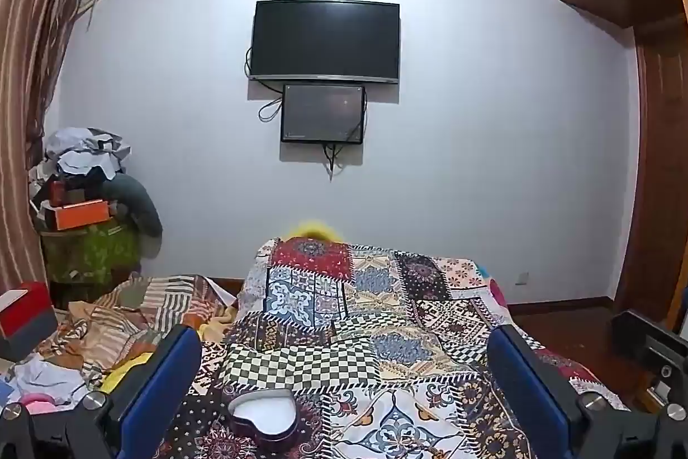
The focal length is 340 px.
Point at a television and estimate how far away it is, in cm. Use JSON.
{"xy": [326, 40], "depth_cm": 149.8}
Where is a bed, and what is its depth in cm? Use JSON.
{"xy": [399, 429], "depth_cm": 42.1}
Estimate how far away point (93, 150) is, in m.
1.348
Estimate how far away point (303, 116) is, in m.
1.580
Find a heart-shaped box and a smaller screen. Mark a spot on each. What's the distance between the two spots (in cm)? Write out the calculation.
Heart-shaped box: at (262, 420), depth ≈ 39.5 cm
Smaller screen: at (323, 112), depth ≈ 157.7 cm
Offset across the image ≈ 81.1 cm
Depth offset = 157.7 − 39.5 = 118.2 cm
Total distance = √(offset across the image² + depth offset²) = √(81.1² + 118.2²) = 143.3 cm
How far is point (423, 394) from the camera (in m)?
0.470
